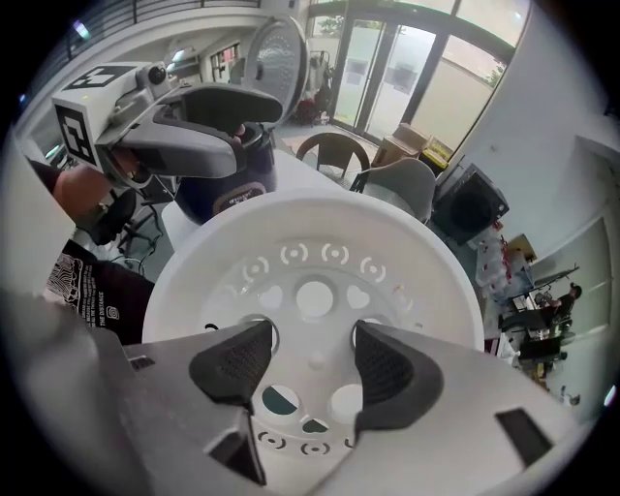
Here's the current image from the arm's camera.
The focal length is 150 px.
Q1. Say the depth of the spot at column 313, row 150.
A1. 268.4 centimeters

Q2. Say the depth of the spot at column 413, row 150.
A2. 207.4 centimeters

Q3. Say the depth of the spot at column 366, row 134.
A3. 312.6 centimeters

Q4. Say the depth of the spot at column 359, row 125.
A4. 303.4 centimeters

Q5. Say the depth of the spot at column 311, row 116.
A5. 310.3 centimeters

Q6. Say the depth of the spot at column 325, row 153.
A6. 128.1 centimeters

